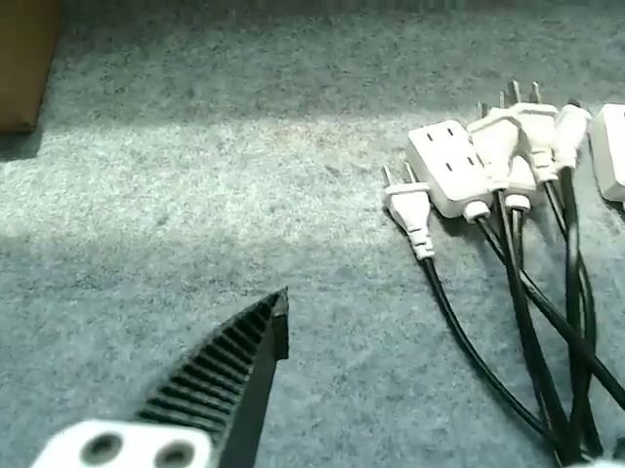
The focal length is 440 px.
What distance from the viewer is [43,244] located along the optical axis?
0.235 metres

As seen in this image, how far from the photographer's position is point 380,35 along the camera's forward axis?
293mm

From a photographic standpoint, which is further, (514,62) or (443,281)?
(514,62)

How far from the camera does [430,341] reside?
20.2 centimetres

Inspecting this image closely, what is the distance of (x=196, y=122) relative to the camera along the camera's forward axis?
10.55 inches

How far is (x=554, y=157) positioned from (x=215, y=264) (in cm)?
18.0

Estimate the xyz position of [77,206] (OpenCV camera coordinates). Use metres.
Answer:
(-0.129, -0.016, 0.245)

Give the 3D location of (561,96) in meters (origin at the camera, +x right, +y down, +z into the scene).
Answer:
(0.148, -0.083, 0.264)

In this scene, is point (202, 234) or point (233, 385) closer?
point (233, 385)

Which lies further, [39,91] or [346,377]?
[39,91]

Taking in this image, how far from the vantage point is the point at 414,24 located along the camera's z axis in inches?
11.68

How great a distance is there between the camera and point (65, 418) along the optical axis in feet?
0.640

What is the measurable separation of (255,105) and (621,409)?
0.242 metres

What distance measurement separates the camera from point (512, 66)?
0.275 metres

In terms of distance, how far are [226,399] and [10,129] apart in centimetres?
26.0

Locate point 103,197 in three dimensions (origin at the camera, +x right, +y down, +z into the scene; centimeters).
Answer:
(-11.6, -2.1, 24.7)

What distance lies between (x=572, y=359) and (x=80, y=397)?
0.212m

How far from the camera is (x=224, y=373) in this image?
0.307 feet

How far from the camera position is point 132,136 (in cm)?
26.5

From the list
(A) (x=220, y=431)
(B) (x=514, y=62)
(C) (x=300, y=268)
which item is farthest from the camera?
(B) (x=514, y=62)

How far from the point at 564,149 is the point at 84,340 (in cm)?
25.3

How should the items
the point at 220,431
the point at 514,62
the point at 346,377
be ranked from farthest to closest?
the point at 514,62 > the point at 346,377 > the point at 220,431

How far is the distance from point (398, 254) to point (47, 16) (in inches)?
11.23
